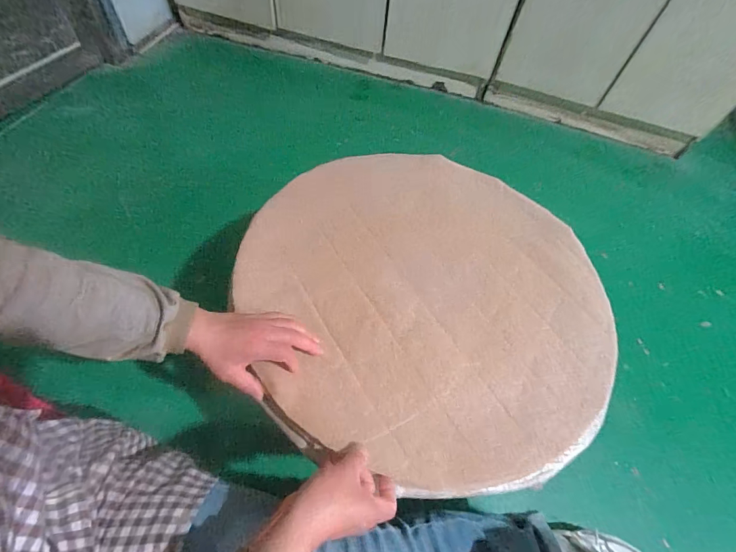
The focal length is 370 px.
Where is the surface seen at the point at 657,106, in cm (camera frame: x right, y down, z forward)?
(89.6, -52.4, 114.3)

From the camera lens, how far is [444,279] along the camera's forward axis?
0.56 m

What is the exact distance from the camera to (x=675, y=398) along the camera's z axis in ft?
2.60

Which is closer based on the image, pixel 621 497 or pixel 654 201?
pixel 621 497

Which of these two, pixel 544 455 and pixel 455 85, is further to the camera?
pixel 455 85

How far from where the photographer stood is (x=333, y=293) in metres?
0.53

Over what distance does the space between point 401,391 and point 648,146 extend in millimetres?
1287

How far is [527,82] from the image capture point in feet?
4.02

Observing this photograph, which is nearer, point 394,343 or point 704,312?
point 394,343

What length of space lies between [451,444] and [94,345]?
1.312 ft

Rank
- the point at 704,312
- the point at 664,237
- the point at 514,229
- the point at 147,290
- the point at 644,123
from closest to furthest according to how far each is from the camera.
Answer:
the point at 147,290 < the point at 514,229 < the point at 704,312 < the point at 664,237 < the point at 644,123

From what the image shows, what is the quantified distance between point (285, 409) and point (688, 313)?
1018 mm

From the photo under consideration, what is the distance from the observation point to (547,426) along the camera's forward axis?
446 millimetres

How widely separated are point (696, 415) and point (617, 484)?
0.24 meters

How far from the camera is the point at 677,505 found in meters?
0.66

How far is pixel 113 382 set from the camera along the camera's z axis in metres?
0.70

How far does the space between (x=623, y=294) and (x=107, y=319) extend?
1110 mm

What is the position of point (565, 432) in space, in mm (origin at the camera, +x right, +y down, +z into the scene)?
(237, 188, 443)

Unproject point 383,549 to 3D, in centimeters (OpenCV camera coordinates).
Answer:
(1.6, 28.5, 38.5)

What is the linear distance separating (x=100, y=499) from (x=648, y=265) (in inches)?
48.65

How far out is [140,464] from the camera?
41.0 cm

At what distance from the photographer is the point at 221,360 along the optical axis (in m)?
0.42

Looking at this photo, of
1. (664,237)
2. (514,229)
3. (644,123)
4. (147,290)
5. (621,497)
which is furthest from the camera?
(644,123)
